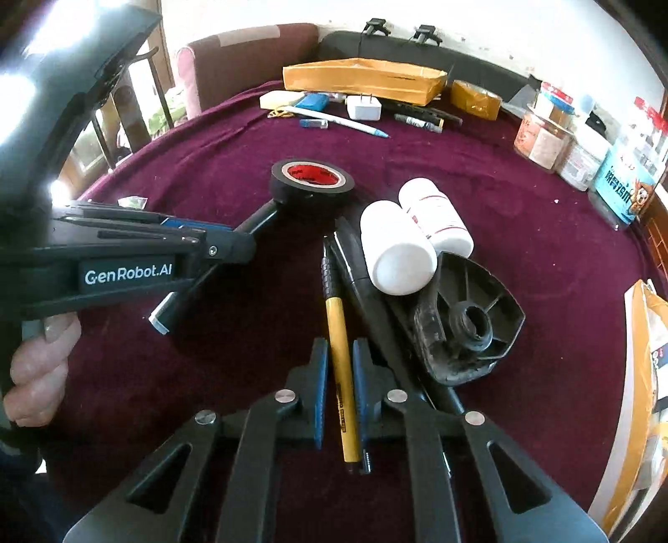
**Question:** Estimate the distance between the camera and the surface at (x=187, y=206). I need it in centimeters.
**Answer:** 18.6

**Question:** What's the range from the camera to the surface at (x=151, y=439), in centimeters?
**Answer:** 9.0

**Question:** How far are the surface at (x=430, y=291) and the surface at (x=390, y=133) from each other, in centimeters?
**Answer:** 23.6

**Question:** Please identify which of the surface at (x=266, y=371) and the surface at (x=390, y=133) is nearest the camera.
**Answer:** surface at (x=266, y=371)

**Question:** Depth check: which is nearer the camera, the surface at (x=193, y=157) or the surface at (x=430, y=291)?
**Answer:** surface at (x=430, y=291)

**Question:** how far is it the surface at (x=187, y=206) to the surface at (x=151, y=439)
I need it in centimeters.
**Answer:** 17.8

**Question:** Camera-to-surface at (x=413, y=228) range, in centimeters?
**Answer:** 11.7

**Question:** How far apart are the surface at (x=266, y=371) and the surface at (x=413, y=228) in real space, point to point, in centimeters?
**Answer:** 10.0

